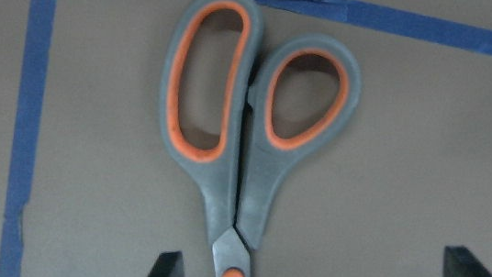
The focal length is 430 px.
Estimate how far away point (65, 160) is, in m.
0.179
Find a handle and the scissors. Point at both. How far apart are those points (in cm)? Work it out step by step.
Handle: at (213, 167), depth: about 17.3 cm
Scissors: at (235, 221), depth: about 18.1 cm
Offset in the image plane: about 2.6 cm
Depth offset = 18.1 - 17.3 = 0.8 cm
Straight-line distance = sqrt(offset in the image plane^2 + depth offset^2) = sqrt(2.6^2 + 0.8^2) = 2.7 cm
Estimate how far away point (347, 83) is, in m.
0.171
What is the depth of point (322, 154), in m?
0.183
